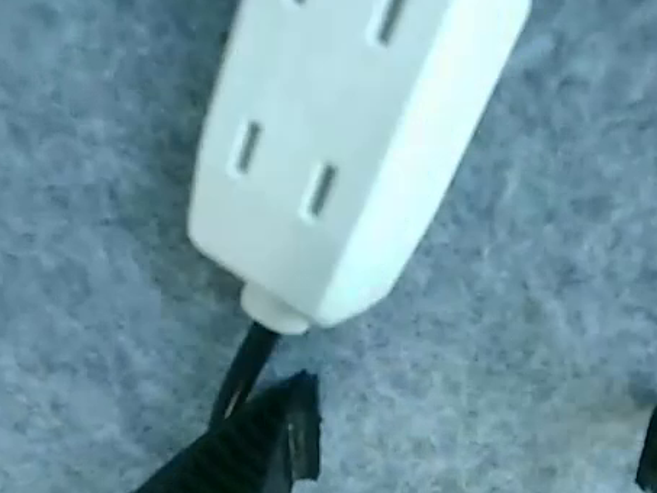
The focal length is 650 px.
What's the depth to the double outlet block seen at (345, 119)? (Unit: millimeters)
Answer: 81 millimeters.
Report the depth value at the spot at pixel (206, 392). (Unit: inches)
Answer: 4.5 inches.
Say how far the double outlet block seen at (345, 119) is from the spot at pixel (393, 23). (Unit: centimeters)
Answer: 1.2 centimeters.
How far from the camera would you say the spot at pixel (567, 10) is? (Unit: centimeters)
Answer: 8.9 centimeters.
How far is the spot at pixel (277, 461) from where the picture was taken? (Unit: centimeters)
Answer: 10.1 centimeters.
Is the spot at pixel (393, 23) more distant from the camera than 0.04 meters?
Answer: Yes.
